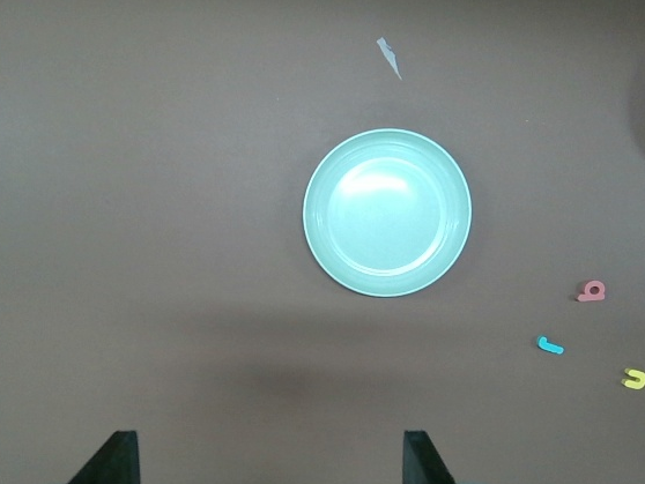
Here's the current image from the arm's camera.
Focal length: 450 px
**Question:** What forward advance puts the fingertips level with the green plate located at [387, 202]?
(A) 390 mm (B) 215 mm
**Answer:** A

**Question:** To center the gripper's aim on the green plate, which vertical direction in the camera picture?
(A) down (B) up
**Answer:** B

**Question:** how much to nudge the hand left or right for the green plate
(A) 115 mm right (B) 115 mm left
**Answer:** A

